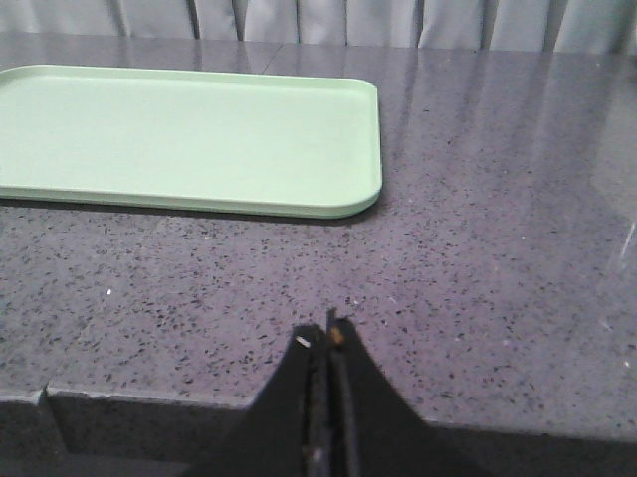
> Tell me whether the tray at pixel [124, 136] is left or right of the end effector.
Left
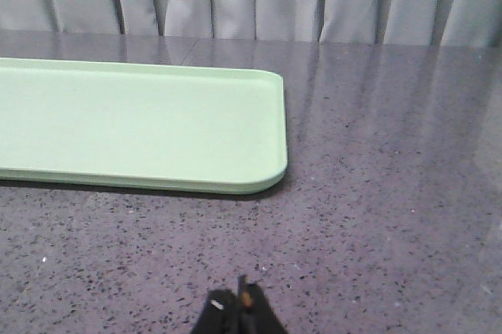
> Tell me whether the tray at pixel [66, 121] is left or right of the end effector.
Left
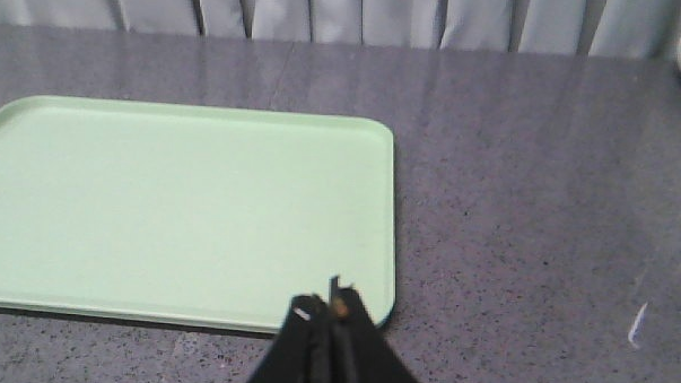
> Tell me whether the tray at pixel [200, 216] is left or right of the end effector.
Left
